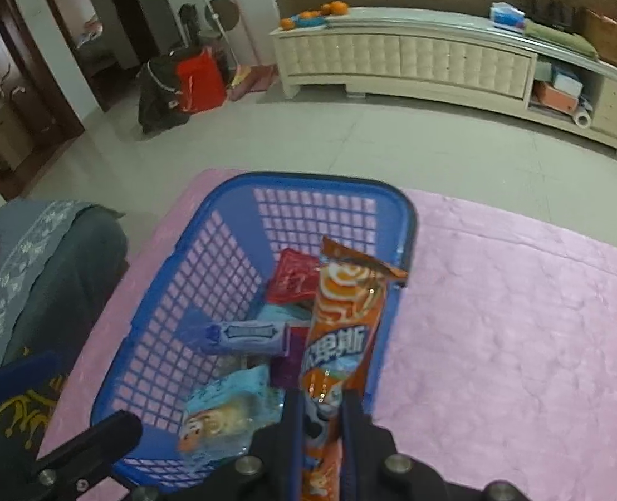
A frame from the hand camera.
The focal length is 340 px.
[request] Tell me the distance between the surface at [323, 112] and the surface at [240, 471]. Tell me briefly.
[reply] About 153.1 cm, straight-line.
[request] camera to the surface at [401, 308] distance pls
Answer in a sentence.
[reply] It's roughly 32.6 cm from the lens.
[request] Please tell me the depth of the surface at [323, 112] as seen from the camera. Answer in a sentence.
[reply] It's about 143.9 cm away.
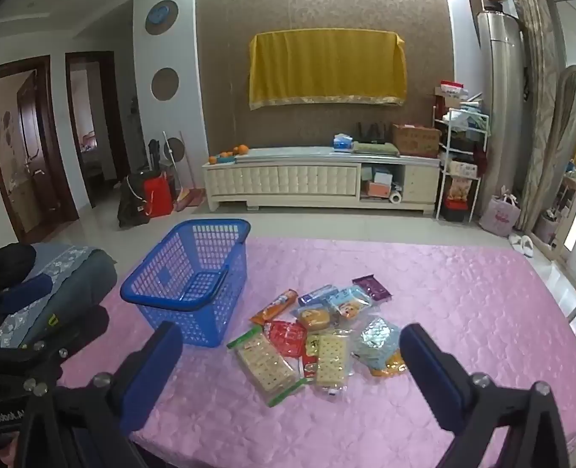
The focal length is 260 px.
[request] Tell me the distance between the surface at [392, 101] and the surface at [82, 239]. Tell me briefly.
[reply] About 279.8 cm, straight-line.
[request] camera to the surface at [392, 101] distance pls
Answer in a sentence.
[reply] It's roughly 159.0 cm from the lens.
[request] Please tell me the depth of the surface at [82, 239] as seen from the camera. Answer in a sentence.
[reply] It's about 180.5 cm away.
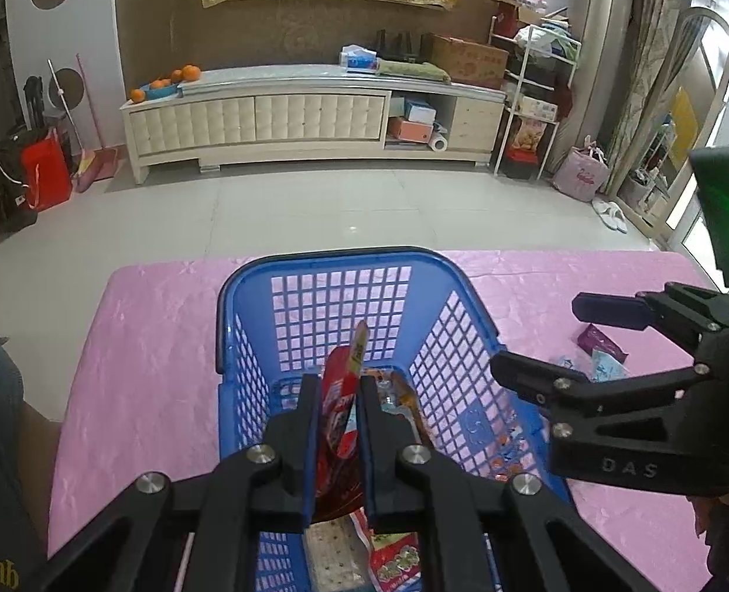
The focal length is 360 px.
[request] Tell me the distance between the surface at [129, 299] and the surface at [608, 69]. Tell me briefly.
[reply] About 213.1 cm, straight-line.
[request] camera to the surface at [129, 299] distance pls
Answer in a sentence.
[reply] It's roughly 35.9 cm from the lens.
[request] Please tell me the depth of the surface at [595, 169] as seen from the camera. Answer in a sentence.
[reply] It's about 150.7 cm away.
